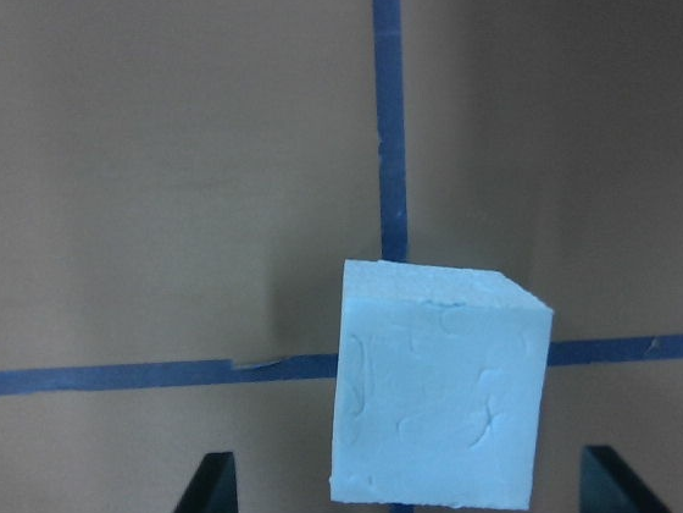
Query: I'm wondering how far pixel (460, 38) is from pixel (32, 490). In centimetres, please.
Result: A straight line from pixel (32, 490) to pixel (460, 38) would be 23.3 centimeters long.
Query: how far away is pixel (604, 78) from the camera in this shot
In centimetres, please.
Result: The depth of pixel (604, 78) is 19.6 centimeters.
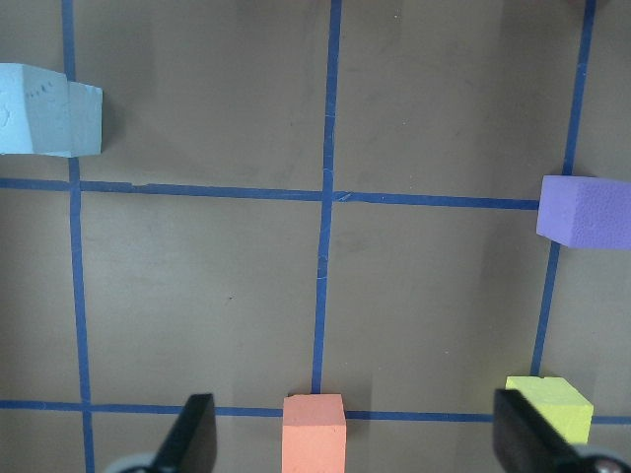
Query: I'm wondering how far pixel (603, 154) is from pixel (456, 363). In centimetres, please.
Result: A straight line from pixel (456, 363) to pixel (603, 154) would be 25.9 centimeters long.
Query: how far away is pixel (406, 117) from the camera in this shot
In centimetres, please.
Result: The depth of pixel (406, 117) is 44.1 centimeters.
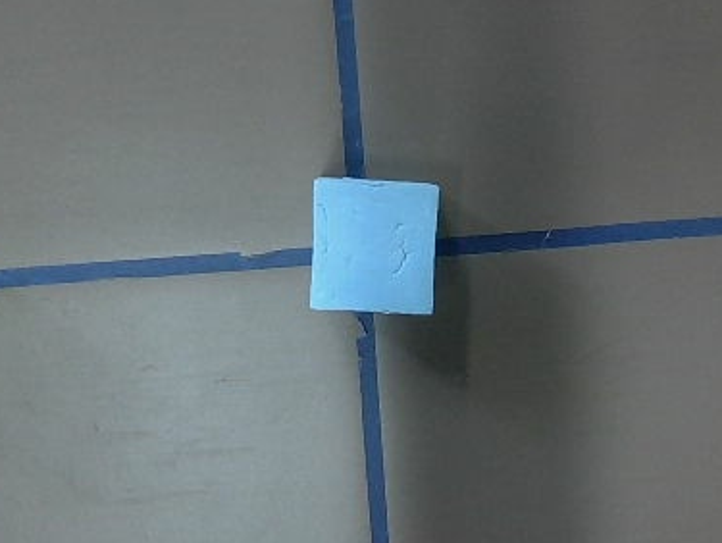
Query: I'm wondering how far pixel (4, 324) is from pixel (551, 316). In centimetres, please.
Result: A straight line from pixel (551, 316) to pixel (4, 324) would be 29.4 centimeters long.
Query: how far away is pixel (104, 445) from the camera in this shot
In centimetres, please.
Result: The depth of pixel (104, 445) is 49.2 centimeters.
